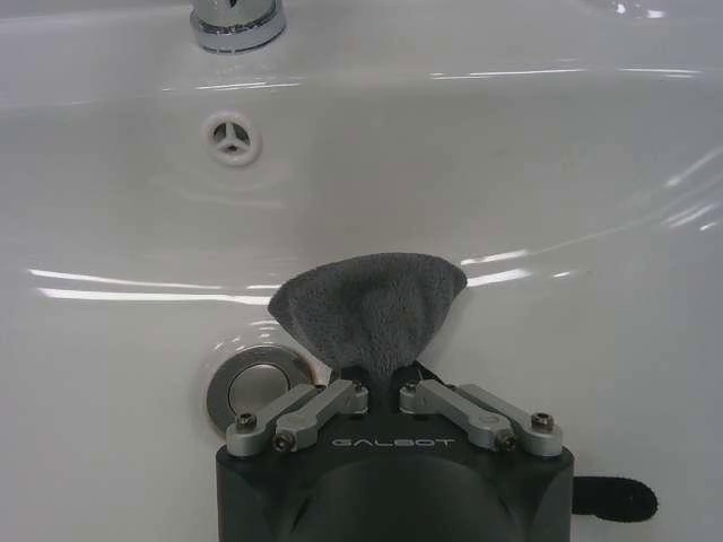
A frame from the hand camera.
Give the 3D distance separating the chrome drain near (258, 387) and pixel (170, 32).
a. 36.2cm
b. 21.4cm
b.
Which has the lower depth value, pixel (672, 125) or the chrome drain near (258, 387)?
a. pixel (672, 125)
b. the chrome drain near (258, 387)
a.
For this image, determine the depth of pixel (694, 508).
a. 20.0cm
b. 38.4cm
a.
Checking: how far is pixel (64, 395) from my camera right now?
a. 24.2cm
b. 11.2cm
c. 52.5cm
a.
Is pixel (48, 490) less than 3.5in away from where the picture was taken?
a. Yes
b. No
b.
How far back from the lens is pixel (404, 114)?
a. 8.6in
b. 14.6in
a.
